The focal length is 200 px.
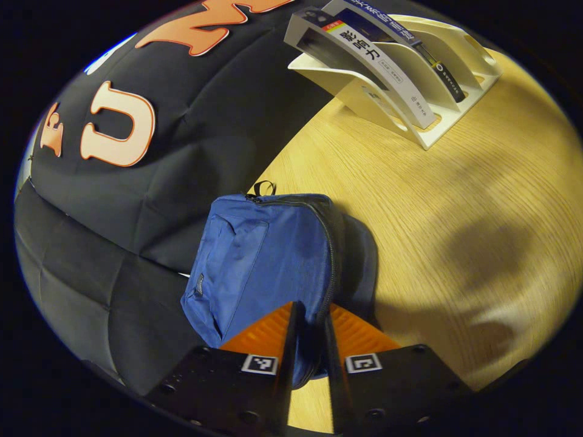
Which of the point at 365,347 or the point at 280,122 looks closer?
the point at 365,347

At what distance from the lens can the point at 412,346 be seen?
0.057 meters

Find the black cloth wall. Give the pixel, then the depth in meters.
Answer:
[158,182], 0.540 meters

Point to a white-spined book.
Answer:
(383, 73)

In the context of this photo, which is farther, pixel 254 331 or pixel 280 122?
pixel 280 122

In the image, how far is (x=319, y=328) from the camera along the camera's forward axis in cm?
11.1

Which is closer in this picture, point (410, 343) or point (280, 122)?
point (410, 343)

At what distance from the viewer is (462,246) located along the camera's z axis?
0.445 ft

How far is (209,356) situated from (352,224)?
0.694 ft

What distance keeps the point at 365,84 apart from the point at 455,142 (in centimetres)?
14.5

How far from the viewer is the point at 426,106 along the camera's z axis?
166 mm

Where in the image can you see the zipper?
[331, 255]

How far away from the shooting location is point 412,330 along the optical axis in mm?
139

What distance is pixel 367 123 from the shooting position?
32.2 cm

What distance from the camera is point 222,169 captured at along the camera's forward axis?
60.2cm

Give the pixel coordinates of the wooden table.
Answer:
(462, 200)

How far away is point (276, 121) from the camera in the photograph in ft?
1.667

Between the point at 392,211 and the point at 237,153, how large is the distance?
510 millimetres

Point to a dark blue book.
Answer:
(401, 36)

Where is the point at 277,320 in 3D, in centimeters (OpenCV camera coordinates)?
(-1.0, 7.4, 10.8)

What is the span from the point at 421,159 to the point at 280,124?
17.42 inches

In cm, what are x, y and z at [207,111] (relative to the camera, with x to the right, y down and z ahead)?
(-23.3, -32.9, 41.7)
